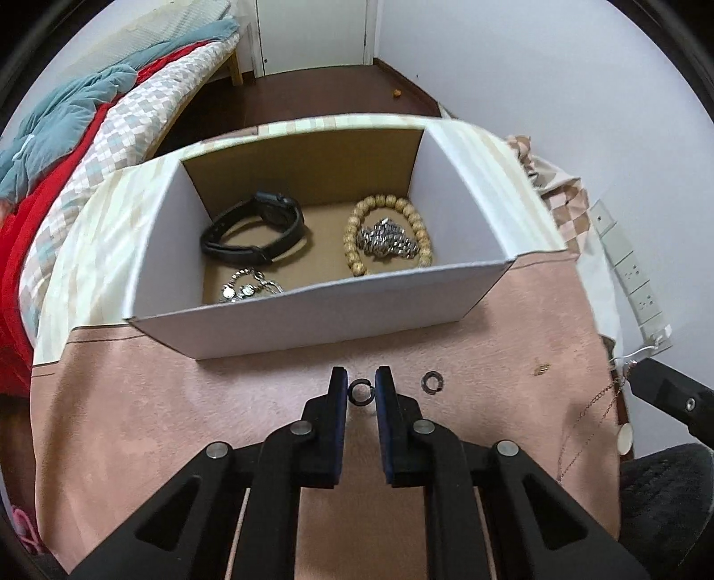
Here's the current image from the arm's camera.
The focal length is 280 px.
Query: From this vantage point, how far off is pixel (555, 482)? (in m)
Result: Somewhere near 0.046 metres.
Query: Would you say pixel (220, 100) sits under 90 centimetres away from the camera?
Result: No
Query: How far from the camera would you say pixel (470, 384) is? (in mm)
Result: Pixel (470, 384) sits about 153 millimetres away.
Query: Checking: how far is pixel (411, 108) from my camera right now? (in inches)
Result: 46.8 inches or so.
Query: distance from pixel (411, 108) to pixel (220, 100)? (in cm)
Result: Roughly 122.8 centimetres.
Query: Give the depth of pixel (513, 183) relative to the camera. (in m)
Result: About 0.239 metres from the camera.
